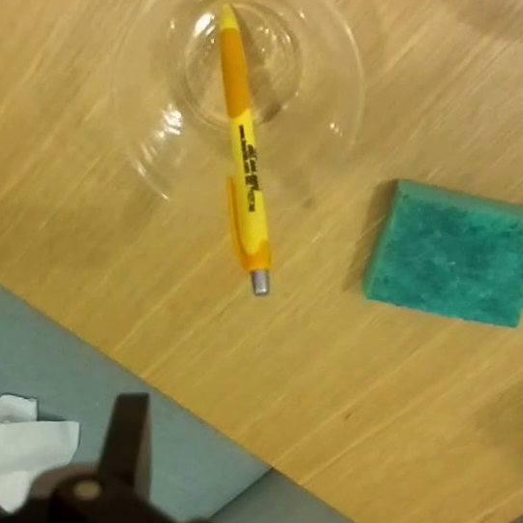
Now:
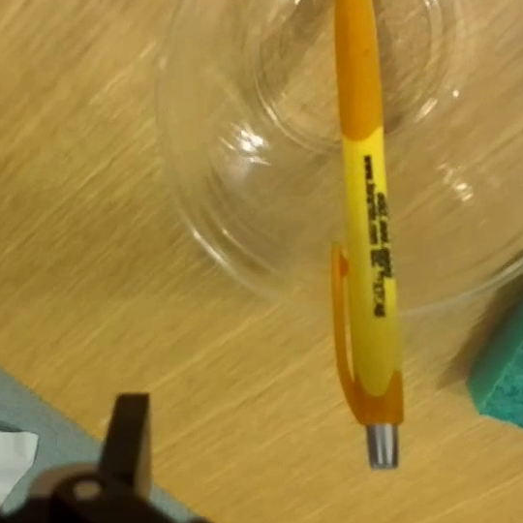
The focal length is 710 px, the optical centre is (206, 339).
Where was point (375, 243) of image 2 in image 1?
[247, 172]
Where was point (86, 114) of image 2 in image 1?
[82, 128]
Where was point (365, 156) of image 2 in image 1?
[239, 125]
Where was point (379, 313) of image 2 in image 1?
[251, 209]
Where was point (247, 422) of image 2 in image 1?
[218, 334]
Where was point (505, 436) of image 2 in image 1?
[399, 320]
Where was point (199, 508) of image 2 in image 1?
[194, 408]
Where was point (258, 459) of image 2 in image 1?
[230, 362]
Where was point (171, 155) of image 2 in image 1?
[139, 148]
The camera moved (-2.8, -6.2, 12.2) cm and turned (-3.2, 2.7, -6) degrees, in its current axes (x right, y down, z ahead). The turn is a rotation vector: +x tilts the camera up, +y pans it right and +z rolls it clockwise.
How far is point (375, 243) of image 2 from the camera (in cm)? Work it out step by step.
Match in image 1: (247, 172)
Lens distortion: small
With the camera's turn undone = (247, 172) rotated by (3.2, -2.7, 6) degrees = (233, 134)
Parallax in x = 233 - 375 = -142 px
Pixels from centre = 233 - 206 = 27 px
Depth = (focal length * move right - pixels from centre * move ahead) / parallax = (710 * (-2.8) - 27 * 12.2) / (-142) = (-1988 - 329.4) / (-142) = -2317.4 / (-142) = 16.3 cm
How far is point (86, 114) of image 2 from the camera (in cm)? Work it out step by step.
Match in image 1: (82, 128)
Lens distortion: small
With the camera's turn undone = (82, 128) rotated by (3.2, -2.7, 6) degrees = (70, 68)
Parallax in y = 68 - 114 = -46 px
Pixels from centre = 68 - 339 = -271 px
Depth = (focal length * move down - pixels from centre * move ahead) / parallax = (710 * (-6.2) - (-271) * 12.2) / (-46) = (-4402 - (-3306.2)) / (-46) = -1095.8 / (-46) = 23.8 cm
